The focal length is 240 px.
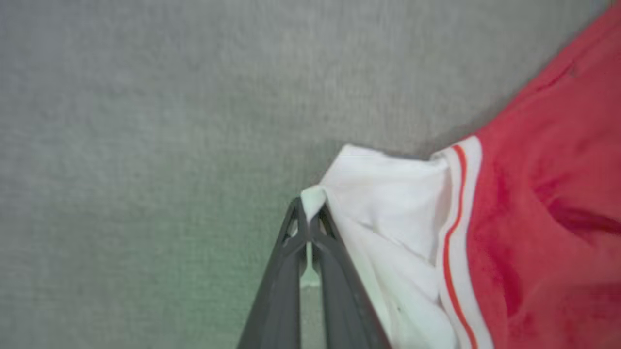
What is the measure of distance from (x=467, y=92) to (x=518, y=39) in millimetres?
50

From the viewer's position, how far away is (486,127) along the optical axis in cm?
13.0

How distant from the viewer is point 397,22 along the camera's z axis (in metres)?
0.122

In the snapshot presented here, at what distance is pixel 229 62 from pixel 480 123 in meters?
0.137

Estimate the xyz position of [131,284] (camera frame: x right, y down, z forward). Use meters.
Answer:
(-0.088, 0.049, 0.113)

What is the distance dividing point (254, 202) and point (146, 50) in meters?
0.088

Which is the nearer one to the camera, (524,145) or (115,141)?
(115,141)

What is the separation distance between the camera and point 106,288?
4.38 inches

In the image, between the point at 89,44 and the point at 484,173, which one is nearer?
the point at 89,44

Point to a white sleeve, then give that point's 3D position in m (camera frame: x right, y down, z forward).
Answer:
[387, 193], at (0.041, 0.005, 0.125)

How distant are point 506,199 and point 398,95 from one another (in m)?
0.087

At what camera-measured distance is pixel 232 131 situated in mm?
113

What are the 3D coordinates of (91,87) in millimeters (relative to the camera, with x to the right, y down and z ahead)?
(-102, -45, 106)

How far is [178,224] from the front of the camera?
0.113 metres

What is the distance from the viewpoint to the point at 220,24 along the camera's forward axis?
0.112 m

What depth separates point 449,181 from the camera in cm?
13.2

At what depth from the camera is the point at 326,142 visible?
4.69 inches
